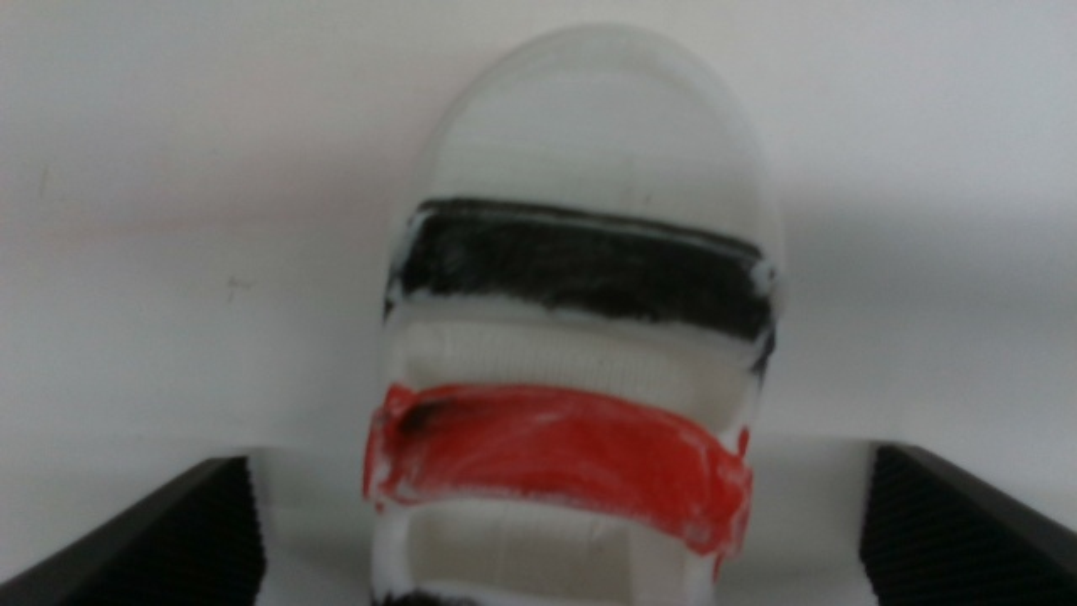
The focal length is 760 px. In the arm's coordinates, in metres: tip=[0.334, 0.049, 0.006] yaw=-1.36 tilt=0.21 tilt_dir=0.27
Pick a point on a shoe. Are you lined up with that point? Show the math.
Shoe: pixel (581, 320)
Going straight down, the gripper lands at: (574, 512)
Error right in the picture ≈ -0.001 m
Error up in the picture ≈ 0.035 m
Picture right, in the arm's axes = (cos(yaw), sin(yaw)) = (cos(-1.36), sin(-1.36)) = (0.209, -0.978)
Picture up, in the arm's axes = (-sin(yaw), cos(yaw)) = (0.978, 0.209)
Move = error right · picture right + error up · picture up = -0.001 · (0.209, -0.978) + 0.035 · (0.978, 0.209) = (0.034, 0.008) m
Goal = tip + move = (0.334, 0.049) + (0.034, 0.008) = (0.368, 0.057) m
Length of the move = √(0.034² + 0.008²) = 0.035 m
Lined up (within 0.02 m)? 0.035 ≥ 0.02, so no
